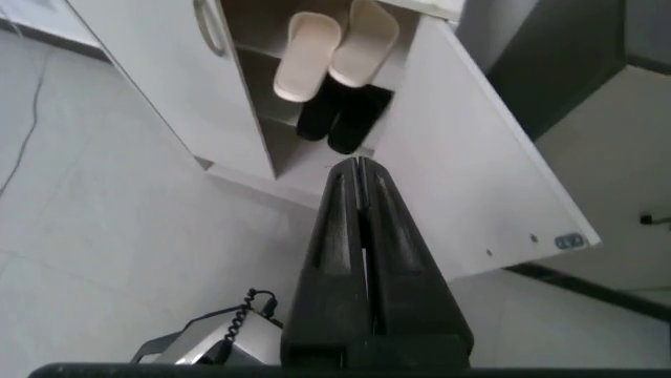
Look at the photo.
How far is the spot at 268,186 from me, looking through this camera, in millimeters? 1086 mm
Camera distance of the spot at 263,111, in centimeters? 78.8 cm
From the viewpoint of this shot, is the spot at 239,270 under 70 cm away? No
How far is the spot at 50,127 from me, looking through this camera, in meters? 1.212 m
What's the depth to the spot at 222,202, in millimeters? 1102 mm
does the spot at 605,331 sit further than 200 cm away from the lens No
